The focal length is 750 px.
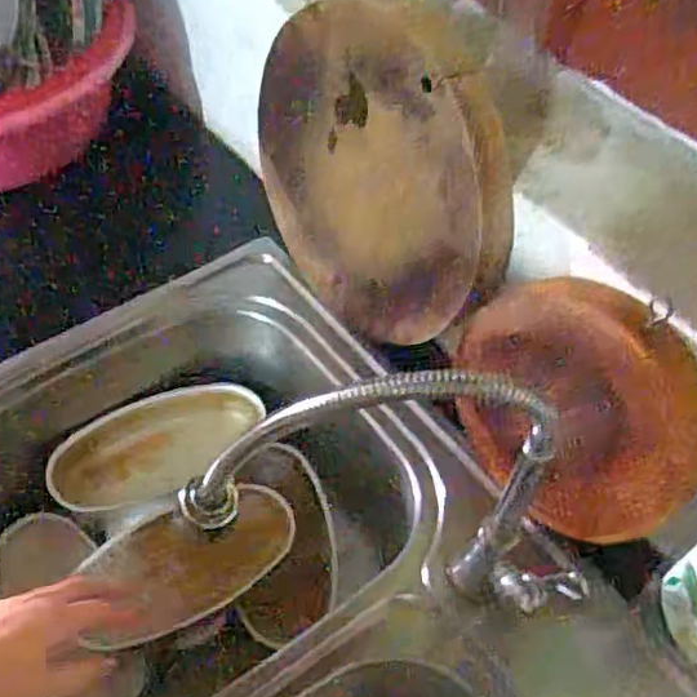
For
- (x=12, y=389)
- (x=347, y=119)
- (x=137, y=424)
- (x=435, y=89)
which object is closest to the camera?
(x=435, y=89)

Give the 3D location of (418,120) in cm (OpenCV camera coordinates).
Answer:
(4.7, -15.9, 56.1)

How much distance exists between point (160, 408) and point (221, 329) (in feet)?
0.367

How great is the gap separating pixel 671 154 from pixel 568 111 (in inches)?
3.15

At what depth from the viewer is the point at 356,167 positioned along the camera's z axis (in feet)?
2.068

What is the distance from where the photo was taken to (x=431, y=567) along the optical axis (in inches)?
23.48

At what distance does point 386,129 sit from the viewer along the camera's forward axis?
0.589 m

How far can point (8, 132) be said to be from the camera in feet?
2.314

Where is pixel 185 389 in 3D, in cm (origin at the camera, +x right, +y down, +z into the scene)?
(-17.1, 4.3, 76.6)

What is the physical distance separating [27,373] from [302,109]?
342mm

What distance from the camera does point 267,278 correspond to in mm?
751

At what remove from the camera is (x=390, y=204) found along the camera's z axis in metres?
0.630

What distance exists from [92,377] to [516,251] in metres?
0.410

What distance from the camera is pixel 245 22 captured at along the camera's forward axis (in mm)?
790

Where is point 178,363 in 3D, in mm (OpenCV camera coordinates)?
(-173, 16, 748)

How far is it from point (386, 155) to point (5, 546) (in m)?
0.506

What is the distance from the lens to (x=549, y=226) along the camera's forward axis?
1.767ft

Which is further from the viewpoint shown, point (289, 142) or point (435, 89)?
point (289, 142)

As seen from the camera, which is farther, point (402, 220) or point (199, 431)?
point (199, 431)

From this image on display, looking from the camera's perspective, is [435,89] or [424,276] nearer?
[435,89]

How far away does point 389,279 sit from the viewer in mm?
672

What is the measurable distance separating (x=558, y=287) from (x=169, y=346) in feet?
1.252

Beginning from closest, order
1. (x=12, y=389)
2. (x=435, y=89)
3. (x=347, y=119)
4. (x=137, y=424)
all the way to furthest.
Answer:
(x=435, y=89) < (x=347, y=119) < (x=12, y=389) < (x=137, y=424)
